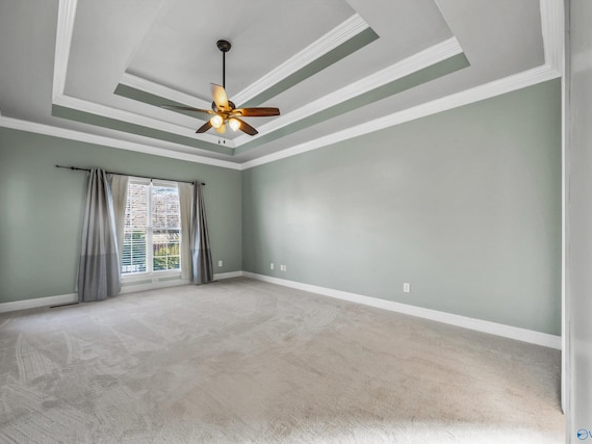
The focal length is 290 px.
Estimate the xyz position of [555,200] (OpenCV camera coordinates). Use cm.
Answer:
(252, -21, 287)

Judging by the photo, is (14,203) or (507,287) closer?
(507,287)

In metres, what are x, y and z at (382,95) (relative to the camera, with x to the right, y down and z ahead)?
(1.03, -1.52, 3.46)

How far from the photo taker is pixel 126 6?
89.5 inches

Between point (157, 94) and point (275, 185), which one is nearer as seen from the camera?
point (157, 94)

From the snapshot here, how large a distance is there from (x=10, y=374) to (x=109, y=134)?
3537 mm

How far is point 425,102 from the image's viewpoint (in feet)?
11.8

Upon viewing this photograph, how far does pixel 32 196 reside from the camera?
4.00 m

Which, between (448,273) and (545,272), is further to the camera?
(448,273)

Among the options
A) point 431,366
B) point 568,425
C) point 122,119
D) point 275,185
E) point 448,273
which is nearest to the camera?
point 568,425

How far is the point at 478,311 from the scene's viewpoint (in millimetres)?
3302

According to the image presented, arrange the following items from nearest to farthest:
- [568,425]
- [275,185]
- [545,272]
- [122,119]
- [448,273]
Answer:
[568,425], [545,272], [448,273], [122,119], [275,185]

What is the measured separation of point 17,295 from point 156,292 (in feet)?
5.95

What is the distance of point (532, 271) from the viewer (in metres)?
2.99

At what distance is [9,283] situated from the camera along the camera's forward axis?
12.5 feet

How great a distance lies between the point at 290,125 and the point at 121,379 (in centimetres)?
390

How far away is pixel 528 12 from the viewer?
224 centimetres

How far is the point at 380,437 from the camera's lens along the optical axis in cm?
167

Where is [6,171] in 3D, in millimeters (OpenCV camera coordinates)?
(-3979, -701, 3790)

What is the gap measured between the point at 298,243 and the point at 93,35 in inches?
157

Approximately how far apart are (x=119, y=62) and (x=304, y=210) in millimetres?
3376

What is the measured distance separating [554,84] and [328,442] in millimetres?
3704

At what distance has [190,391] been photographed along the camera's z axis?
2066 millimetres
